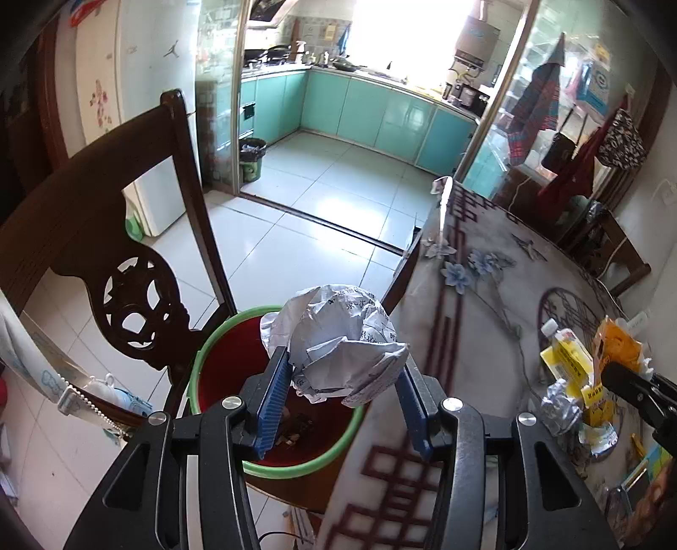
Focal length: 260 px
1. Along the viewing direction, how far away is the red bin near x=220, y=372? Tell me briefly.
37 centimetres from the camera.
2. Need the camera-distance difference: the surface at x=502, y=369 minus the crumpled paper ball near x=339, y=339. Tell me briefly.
Around 20 centimetres deeper.
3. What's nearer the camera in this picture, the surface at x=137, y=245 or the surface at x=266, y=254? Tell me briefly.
The surface at x=137, y=245 is nearer the lens.
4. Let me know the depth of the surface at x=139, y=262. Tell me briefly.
About 30 centimetres from the camera.
